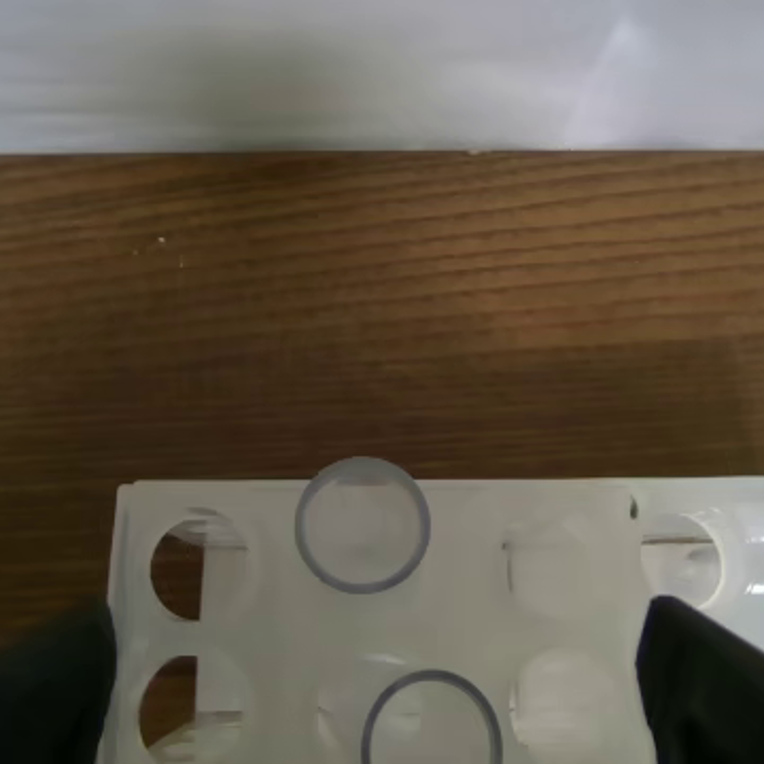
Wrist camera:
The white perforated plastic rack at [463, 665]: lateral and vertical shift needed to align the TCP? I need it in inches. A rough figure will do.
right: 1, down: 1

